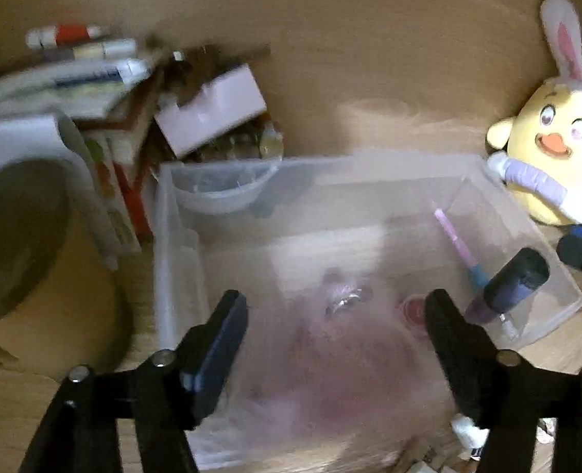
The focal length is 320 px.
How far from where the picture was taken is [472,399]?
0.206 feet

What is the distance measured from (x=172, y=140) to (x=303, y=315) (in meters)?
0.148

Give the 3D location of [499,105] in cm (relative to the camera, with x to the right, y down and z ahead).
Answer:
(26.0, -16.5, 31.2)

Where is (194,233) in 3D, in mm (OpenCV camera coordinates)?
(-72, -1, 228)

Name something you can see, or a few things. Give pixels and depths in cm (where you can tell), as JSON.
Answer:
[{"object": "clear plastic bin", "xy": [172, 210]}, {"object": "pink pen", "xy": [455, 241], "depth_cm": 25.9}, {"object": "dark marker", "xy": [512, 288], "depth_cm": 15.1}]

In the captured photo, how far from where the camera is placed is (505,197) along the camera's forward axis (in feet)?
0.700

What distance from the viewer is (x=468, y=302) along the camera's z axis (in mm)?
229

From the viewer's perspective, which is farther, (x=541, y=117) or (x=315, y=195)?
(x=541, y=117)

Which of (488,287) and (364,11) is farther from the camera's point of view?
(364,11)

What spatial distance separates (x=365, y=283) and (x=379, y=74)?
195mm

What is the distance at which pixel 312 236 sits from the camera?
25.9 cm

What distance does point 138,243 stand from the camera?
0.226 meters

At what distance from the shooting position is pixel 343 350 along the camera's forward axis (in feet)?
0.657

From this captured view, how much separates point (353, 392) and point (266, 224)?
0.448ft

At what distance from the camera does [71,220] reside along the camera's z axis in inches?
4.61

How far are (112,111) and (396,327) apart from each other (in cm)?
22.9

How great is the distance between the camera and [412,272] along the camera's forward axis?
24.6 cm

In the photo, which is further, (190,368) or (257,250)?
(257,250)
